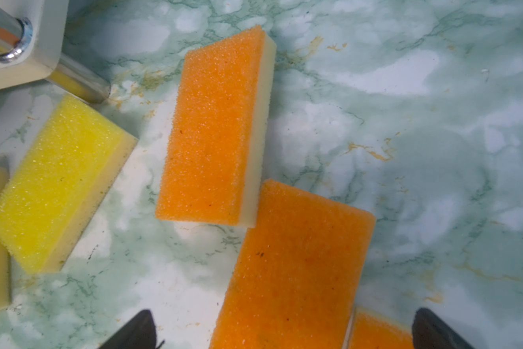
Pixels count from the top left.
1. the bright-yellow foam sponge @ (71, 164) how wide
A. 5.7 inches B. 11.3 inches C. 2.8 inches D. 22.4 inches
C.
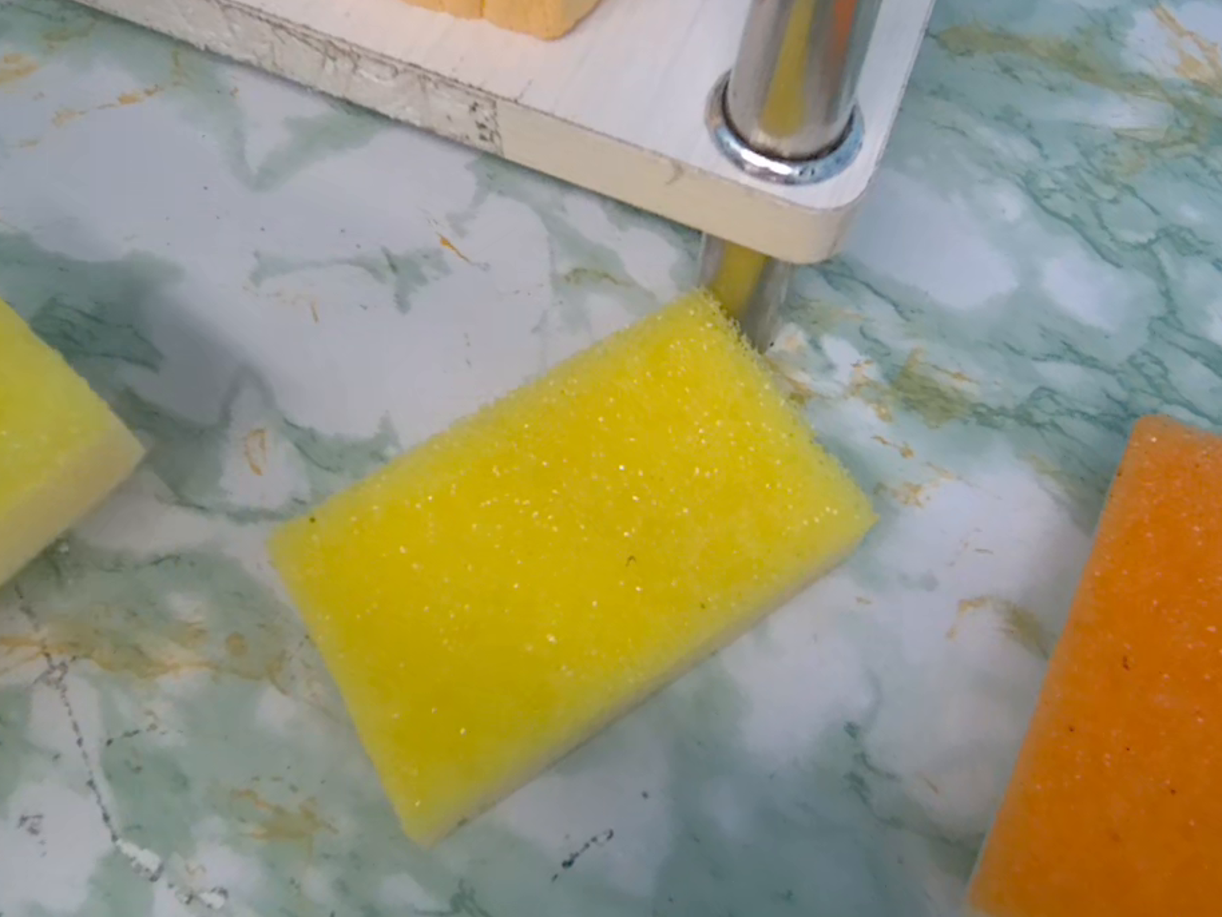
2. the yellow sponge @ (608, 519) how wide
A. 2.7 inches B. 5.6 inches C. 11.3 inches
A.
